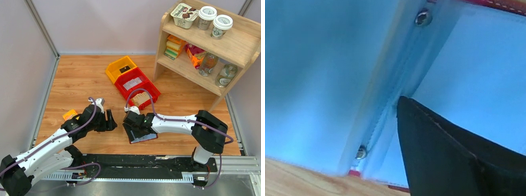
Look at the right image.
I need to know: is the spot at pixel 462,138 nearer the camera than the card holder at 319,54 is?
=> Yep
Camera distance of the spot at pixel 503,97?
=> About 15.7cm
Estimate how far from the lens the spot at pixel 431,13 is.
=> About 13.4cm
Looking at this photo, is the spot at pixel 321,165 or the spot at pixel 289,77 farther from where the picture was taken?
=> The spot at pixel 321,165
